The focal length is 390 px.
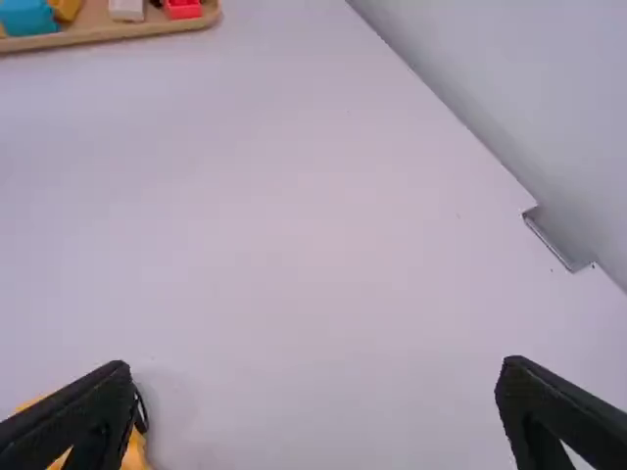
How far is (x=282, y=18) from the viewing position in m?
0.45

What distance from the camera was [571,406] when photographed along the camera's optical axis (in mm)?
68

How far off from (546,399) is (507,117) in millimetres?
369

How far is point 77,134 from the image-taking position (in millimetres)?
312

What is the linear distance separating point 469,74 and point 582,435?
16.14 inches

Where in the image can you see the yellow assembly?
(132, 452)

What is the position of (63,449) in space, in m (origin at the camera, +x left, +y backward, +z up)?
(0.046, -0.070, -0.039)

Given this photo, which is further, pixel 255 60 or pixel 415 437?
pixel 255 60

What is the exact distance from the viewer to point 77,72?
0.35 meters

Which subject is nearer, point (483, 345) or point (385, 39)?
point (483, 345)

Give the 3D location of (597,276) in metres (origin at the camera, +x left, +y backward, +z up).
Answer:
(-0.237, -0.319, -0.031)

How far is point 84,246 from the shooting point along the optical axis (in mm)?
262

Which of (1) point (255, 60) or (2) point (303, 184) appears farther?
(1) point (255, 60)

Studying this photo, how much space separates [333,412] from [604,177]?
293 millimetres

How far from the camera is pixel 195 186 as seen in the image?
30.2 cm

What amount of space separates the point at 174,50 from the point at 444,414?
0.41 m

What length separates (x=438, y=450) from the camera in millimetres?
227

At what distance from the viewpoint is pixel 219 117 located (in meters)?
0.35
